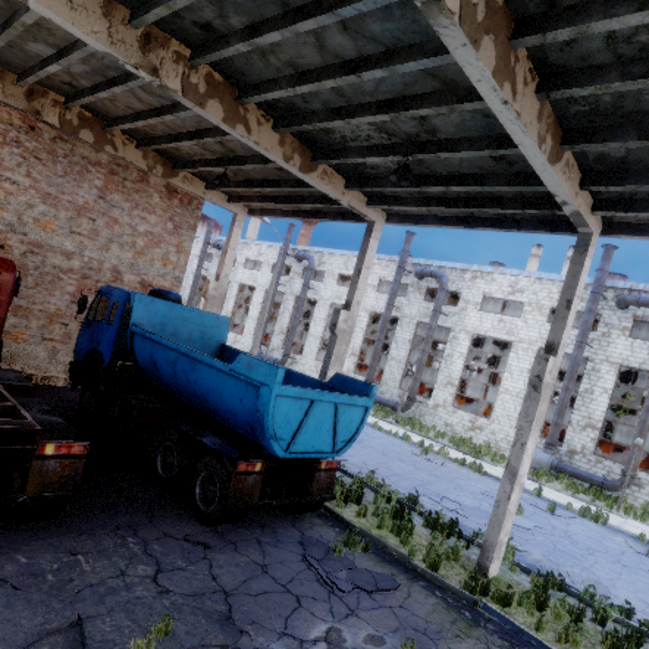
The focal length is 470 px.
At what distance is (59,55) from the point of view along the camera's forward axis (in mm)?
11229

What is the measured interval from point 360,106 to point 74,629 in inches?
360

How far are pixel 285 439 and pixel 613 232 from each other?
26.4 feet

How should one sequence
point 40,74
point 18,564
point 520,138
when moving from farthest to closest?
point 40,74 → point 520,138 → point 18,564

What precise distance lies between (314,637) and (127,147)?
49.1 feet

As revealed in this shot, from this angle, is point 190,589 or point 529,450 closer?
point 190,589

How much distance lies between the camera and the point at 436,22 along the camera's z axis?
17.5 feet

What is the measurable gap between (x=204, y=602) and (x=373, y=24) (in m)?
8.50

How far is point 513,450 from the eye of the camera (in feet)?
31.1

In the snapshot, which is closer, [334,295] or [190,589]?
[190,589]

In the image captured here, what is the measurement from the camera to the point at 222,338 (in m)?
13.9

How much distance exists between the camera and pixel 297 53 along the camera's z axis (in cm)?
844

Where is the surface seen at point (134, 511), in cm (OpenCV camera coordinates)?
(-341, 342, 853)

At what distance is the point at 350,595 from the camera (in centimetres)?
738

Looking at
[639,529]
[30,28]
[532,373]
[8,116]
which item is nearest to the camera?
[532,373]

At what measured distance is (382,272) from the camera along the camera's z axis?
36.9 metres

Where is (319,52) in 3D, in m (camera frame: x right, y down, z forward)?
(-0.04, -4.44, 8.17)

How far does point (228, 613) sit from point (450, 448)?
20299 millimetres

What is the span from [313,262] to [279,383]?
33.7 m

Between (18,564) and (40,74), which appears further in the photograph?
(40,74)

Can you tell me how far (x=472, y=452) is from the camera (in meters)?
24.8

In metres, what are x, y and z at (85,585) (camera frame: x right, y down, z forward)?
(-3.10, 3.44, 6.15)

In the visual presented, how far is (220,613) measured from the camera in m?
6.18
